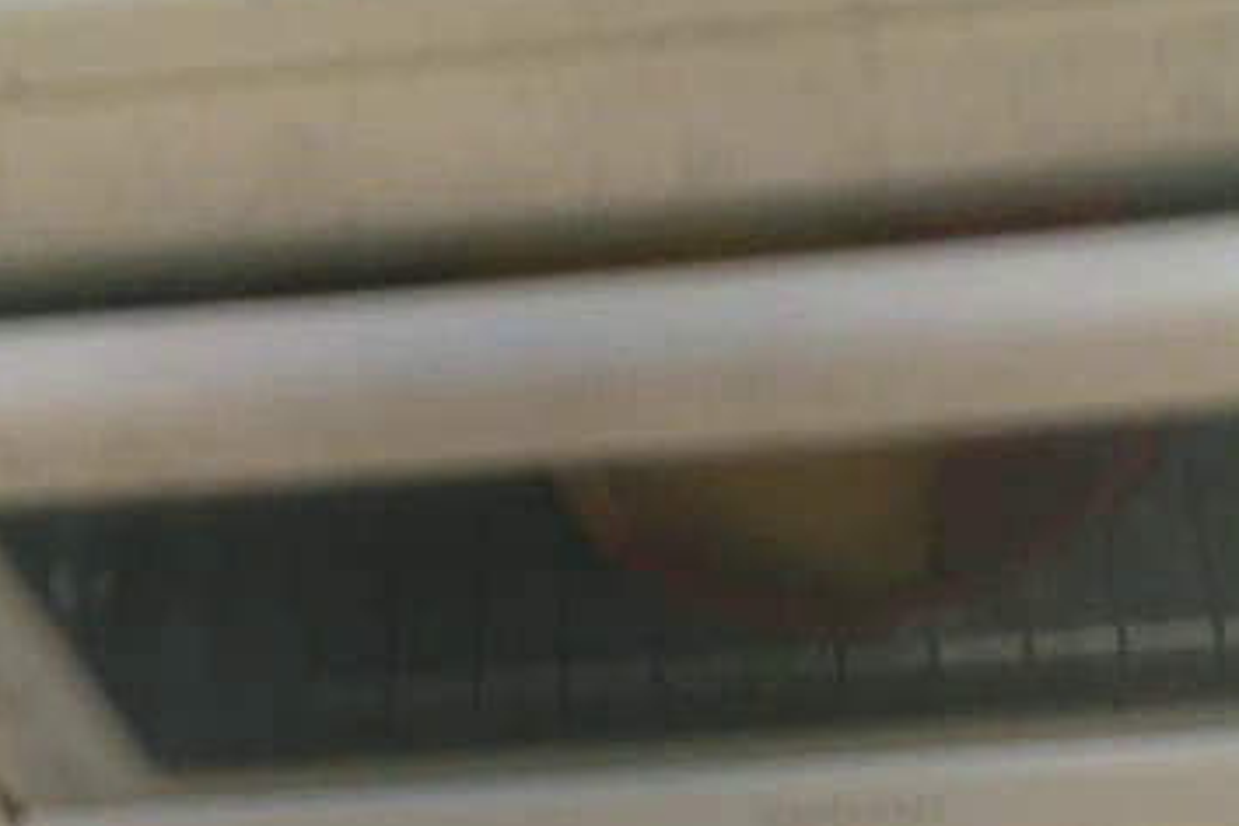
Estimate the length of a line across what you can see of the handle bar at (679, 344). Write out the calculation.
Real span ≈ 2.5 cm
Opposite edges: (674, 276), (688, 454)
Span in pixels = √((688 - 674)² + (454 - 276)²) = 179 px
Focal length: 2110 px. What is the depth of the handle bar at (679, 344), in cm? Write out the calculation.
Depth = focal length × real span / span in pixels = 2110 × 2.5 / 179 = 29.5 cm
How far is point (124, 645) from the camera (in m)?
0.443
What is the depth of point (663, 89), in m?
0.302
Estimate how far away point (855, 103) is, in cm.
30.5
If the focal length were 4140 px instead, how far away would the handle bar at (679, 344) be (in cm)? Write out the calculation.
Depth = focal length × real span / span in pixels = 4140 × 2.5 / 179 = 57.8 cm
